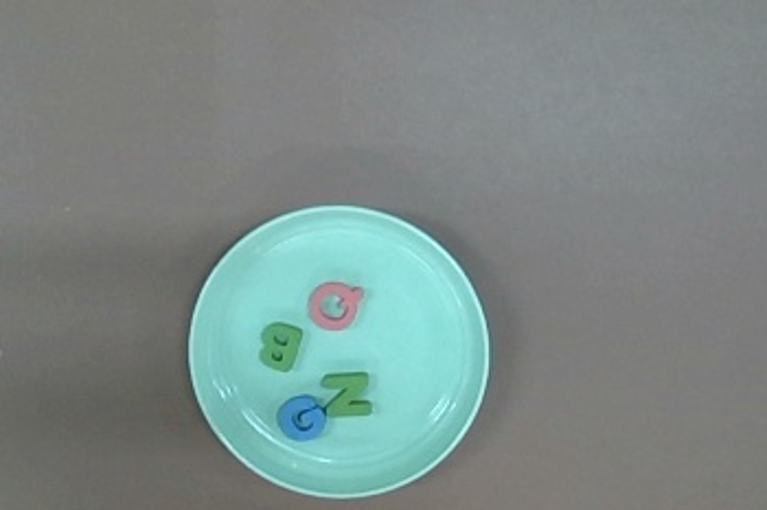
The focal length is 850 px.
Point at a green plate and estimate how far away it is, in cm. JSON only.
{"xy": [338, 390], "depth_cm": 58.5}
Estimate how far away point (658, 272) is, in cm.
56.9
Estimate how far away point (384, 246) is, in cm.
56.4
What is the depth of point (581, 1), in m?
0.53
